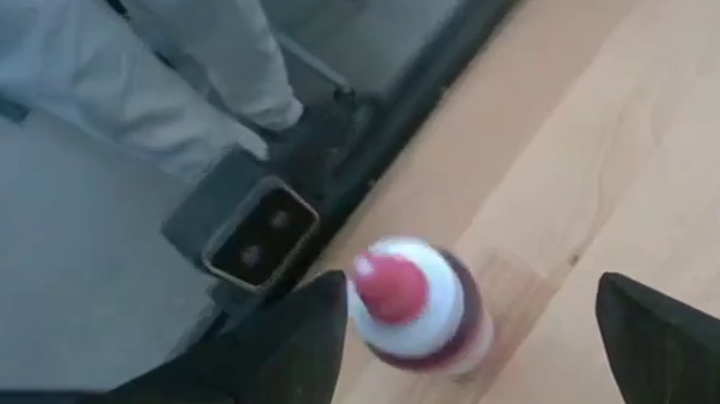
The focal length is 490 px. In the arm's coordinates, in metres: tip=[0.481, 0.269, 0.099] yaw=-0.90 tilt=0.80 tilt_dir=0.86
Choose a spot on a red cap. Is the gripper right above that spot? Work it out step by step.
Red cap: pixel (390, 280)
Spot straight below the gripper: (480, 315)
Error right in the image ≈ -0.013 m
Error up in the image ≈ 0.000 m
Image right, in the arm's axes = (cos(yaw), sin(yaw)) = (cos(-0.90), sin(-0.90)) = (0.622, -0.783)
Image up, in the arm's axes = (-sin(yaw), cos(yaw)) = (0.783, 0.622)
Move = error right · image right + error up · image up = -0.013 · (0.622, -0.783) + 0.000 · (0.783, 0.622) = (-0.008, 0.010) m
Goal = tip + move = (0.481, 0.269) + (-0.008, 0.010) = (0.473, 0.279) m
Length of the move = √((-0.008)² + 0.010²) = 0.013 m
Lined up (within 0.02 m)? 0.013 < 0.02, so yes
